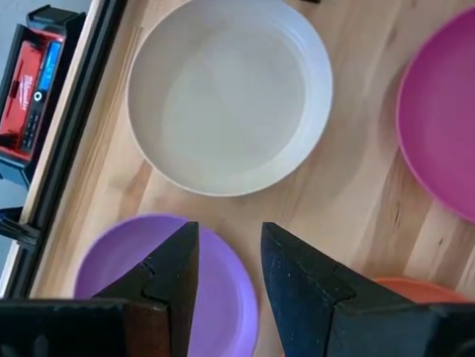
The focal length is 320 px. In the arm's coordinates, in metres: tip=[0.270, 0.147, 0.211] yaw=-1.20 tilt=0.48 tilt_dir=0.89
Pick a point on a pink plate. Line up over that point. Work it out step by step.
Pink plate: pixel (458, 95)
Going straight down, the gripper lands at: (271, 213)
Gap right in the picture ~ 0.168 m
Gap up in the picture ~ 0.105 m
Picture right, in the arm's axes = (cos(yaw), sin(yaw)) = (cos(-1.20), sin(-1.20)) = (0.362, -0.932)
Picture up, in the arm's axes = (-sin(yaw), cos(yaw)) = (0.932, 0.362)
Move = gap right * picture right + gap up * picture up = 0.168 * (0.362, -0.932) + 0.105 * (0.932, 0.362) = (0.159, -0.119) m
Goal = tip + move = (0.270, 0.147) + (0.159, -0.119) = (0.429, 0.028) m
Distance to move = sqrt(0.159**2 + (-0.119)**2) = 0.199 m
Already lined up (within 0.02 m)? 0.199 >= 0.02, so no
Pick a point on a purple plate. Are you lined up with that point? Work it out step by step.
Purple plate: pixel (224, 336)
Going straight down, the gripper lands at: (271, 213)
Gap right in the picture ~ -0.050 m
Gap up in the picture ~ -0.125 m
Picture right, in the arm's axes = (cos(yaw), sin(yaw)) = (cos(-1.20), sin(-1.20)) = (0.362, -0.932)
Picture up, in the arm's axes = (-sin(yaw), cos(yaw)) = (0.932, 0.362)
Move = gap right * picture right + gap up * picture up = -0.050 * (0.362, -0.932) + (-0.125) * (0.932, 0.362) = (-0.135, 0.001) m
Goal = tip + move = (0.270, 0.147) + (-0.135, 0.001) = (0.135, 0.148) m
Distance to move = sqrt((-0.135)**2 + 0.001**2) = 0.135 m
Lined up (within 0.02 m)? 0.135 >= 0.02, so no
